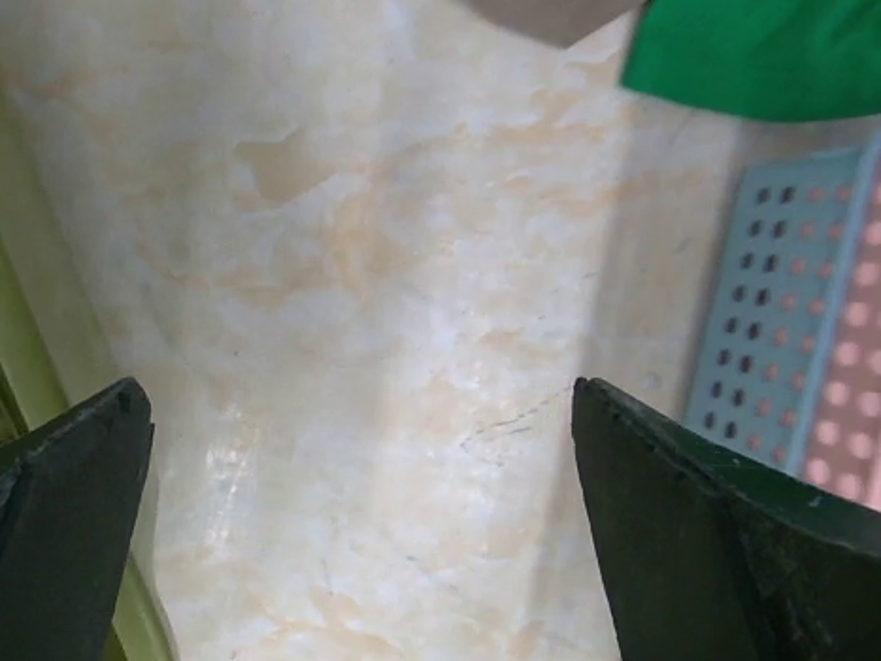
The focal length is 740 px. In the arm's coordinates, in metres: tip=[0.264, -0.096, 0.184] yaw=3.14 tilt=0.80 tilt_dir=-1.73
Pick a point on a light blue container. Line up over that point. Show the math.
Light blue container: pixel (795, 227)
Where the gripper would land: (305, 313)
Error right in the picture: about 0.197 m
Error up in the picture: about 0.036 m
Picture right, in the arm's axes = (cos(yaw), sin(yaw)) = (cos(3.14), sin(3.14)) = (-1.000, 0.002)
Picture up, in the arm's axes = (-sin(yaw), cos(yaw)) = (-0.002, -1.000)
Move = error right * picture right + error up * picture up = 0.197 * (-1.000, 0.002) + 0.036 * (-0.002, -1.000) = (-0.197, -0.036) m
Goal = tip + move = (0.264, -0.096) + (-0.197, -0.036) = (0.067, -0.132) m
Distance to move = sqrt((-0.197)^2 + (-0.036)^2) = 0.200 m
Lined up before the move (within 0.02 m)? 0.200 >= 0.02, so no
